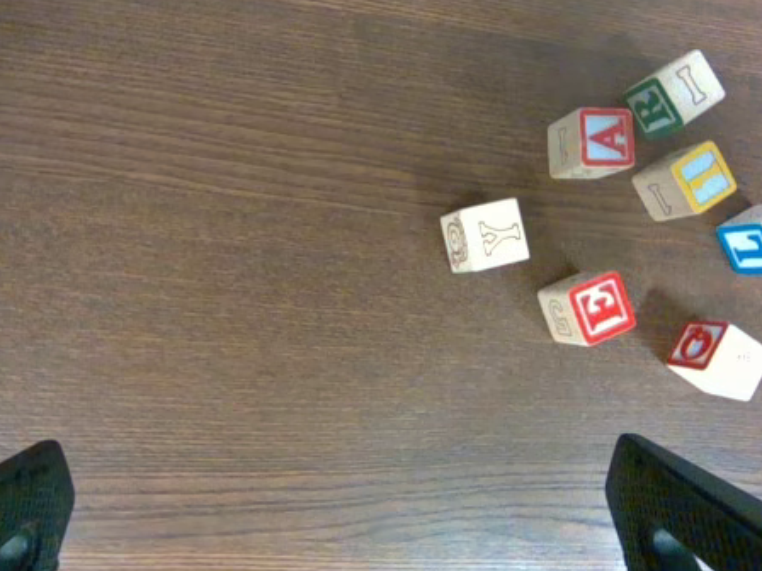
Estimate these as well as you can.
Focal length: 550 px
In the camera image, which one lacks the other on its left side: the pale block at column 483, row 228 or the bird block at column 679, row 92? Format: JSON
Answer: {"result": "the pale block"}
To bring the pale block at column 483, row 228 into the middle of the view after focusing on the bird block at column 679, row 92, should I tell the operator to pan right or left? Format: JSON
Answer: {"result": "left"}
